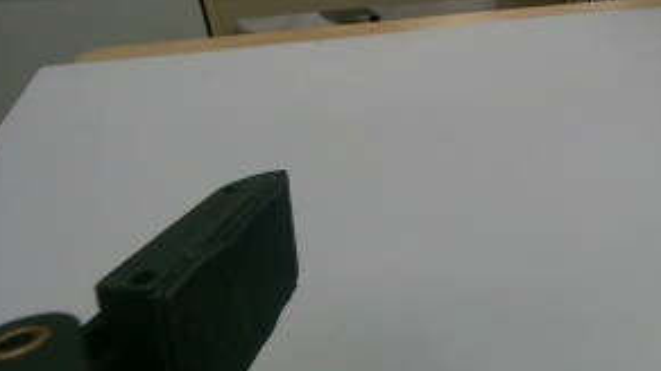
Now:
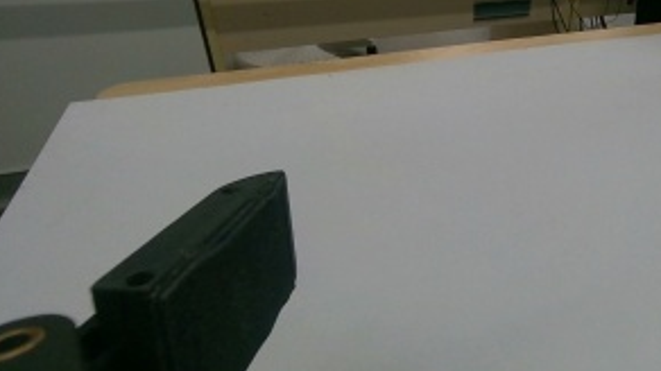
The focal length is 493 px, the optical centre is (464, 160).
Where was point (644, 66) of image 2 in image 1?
[652, 40]
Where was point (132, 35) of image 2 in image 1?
out of view
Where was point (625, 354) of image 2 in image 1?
[620, 351]
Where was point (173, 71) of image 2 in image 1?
[170, 36]
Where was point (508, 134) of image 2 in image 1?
[505, 109]
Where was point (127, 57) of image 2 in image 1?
[123, 21]
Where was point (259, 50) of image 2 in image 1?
[258, 17]
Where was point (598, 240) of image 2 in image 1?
[596, 226]
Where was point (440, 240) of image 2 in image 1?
[427, 222]
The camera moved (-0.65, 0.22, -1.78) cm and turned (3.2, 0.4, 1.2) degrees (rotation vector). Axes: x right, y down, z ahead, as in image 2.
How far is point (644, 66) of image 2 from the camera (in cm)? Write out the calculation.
Same point in image 1: (652, 40)
Lens distortion: small
Corrected for the turn = (652, 40) rotated by (-3.2, -0.4, -1.2) degrees = (644, 65)
Disparity in y = 65 - 66 = -1 px, too small to triangulate
Depth ~ 48.8 cm
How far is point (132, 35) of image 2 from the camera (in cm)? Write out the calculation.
Same point in image 1: out of view, so can't triangulate
Depth ~ 123.6 cm
